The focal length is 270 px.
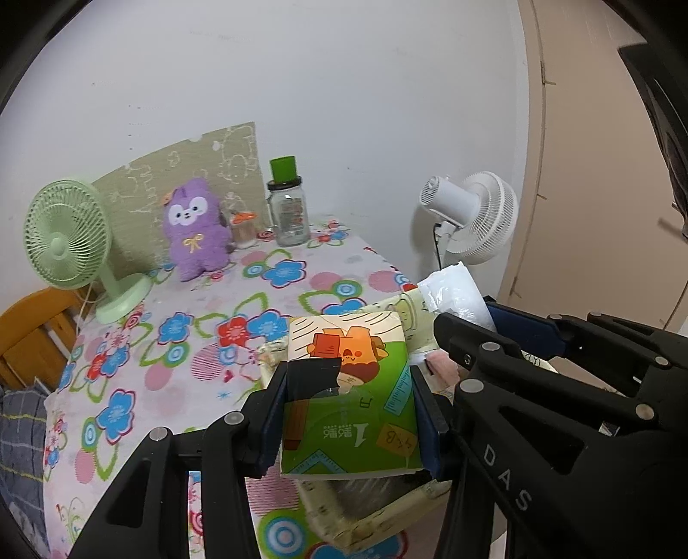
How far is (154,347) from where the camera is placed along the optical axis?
1.103 feet

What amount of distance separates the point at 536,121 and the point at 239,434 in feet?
4.069

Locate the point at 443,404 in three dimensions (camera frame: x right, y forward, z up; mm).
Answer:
(34, 84, -37)

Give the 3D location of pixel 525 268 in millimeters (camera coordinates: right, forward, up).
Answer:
(838, 1035, 151)

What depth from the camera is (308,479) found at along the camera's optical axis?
0.263ft

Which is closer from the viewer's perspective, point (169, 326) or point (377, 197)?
point (169, 326)

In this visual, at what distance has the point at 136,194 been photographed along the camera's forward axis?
0.436m

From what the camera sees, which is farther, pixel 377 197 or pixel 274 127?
pixel 377 197

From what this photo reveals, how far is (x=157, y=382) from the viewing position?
283 mm

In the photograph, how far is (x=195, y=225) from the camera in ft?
1.491

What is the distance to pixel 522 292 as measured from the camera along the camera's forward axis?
1.094m

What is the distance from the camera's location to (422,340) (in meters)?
0.272

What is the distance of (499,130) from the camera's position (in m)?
0.734

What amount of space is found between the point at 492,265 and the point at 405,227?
0.588 metres

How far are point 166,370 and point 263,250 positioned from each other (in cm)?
32.9

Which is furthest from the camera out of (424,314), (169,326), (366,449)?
(169,326)

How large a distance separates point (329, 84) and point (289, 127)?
0.154 m

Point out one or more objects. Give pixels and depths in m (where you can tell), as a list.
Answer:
- green fan [65,241]
- floral table [207,344]: 0.337 m
